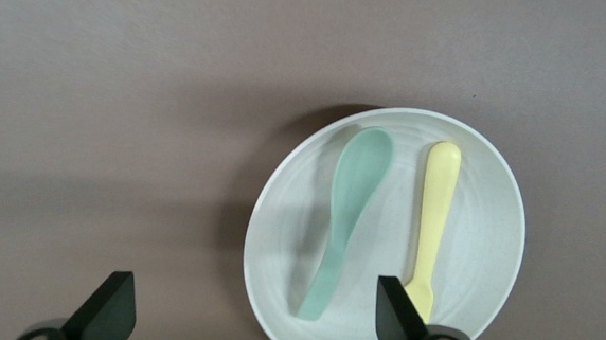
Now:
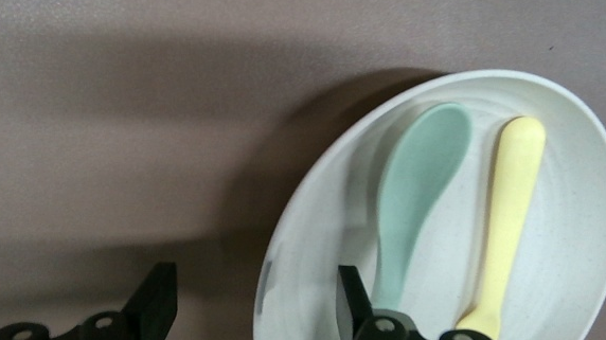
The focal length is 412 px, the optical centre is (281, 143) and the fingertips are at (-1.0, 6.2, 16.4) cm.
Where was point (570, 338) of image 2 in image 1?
[488, 313]
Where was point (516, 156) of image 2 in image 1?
[438, 169]
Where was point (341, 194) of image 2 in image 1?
[311, 184]
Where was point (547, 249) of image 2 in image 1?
[476, 244]
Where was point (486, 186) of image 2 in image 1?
[420, 189]
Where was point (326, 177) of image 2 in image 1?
[299, 169]
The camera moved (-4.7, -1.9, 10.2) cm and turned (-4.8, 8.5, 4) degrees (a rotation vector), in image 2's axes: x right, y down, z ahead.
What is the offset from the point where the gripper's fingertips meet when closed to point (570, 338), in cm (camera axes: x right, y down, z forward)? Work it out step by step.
Same point in image 1: (488, 313)
Lens distortion: small
Corrected for the turn = (488, 313) rotated by (4.8, -8.5, -4) degrees = (421, 254)
Shift in x = 421 - 570 = -149 px
Pixels from centre = 421 - 281 = 140 px
Depth = (focal length * move right - pixels from centre * move ahead) / shift = (412 * (-4.7) - 140 * 10.2) / (-149) = (-1936.4 - 1428) / (-149) = -3364.4 / (-149) = 22.6 cm
Right of the camera ≈ 16.0 cm
Down from the camera ≈ 10.8 cm
From the fingertips = (right, down, depth) - fingertips = (16.0, 10.8, 22.6) - (-1.0, 6.2, 16.4) = (17.0, 4.6, 6.2) cm
Between the fingers? no
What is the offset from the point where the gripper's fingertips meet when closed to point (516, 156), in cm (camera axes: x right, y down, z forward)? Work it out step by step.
Same point in image 1: (438, 169)
Lens distortion: small
Corrected for the turn = (438, 169) rotated by (4.8, -8.5, -4) degrees = (371, 126)
Shift in x = 371 - 516 = -145 px
Pixels from centre = 371 - 281 = 90 px
Depth = (focal length * move right - pixels from centre * move ahead) / shift = (412 * (-4.7) - 90 * 10.2) / (-145) = (-1936.4 - 918) / (-145) = -2854.4 / (-145) = 19.7 cm
Right of the camera = (x - centre x) * depth / focal length = (516 - 281) * 19.7 / 412 = 11.2 cm
Down from the camera = (y - centre y) * depth / focal length = (156 - 143) * 19.7 / 412 = 0.6 cm
From the fingertips = (right, down, depth) - fingertips = (11.2, 0.6, 19.7) - (-1.0, 6.2, 16.4) = (12.2, -5.6, 3.3) cm
Between the fingers? no
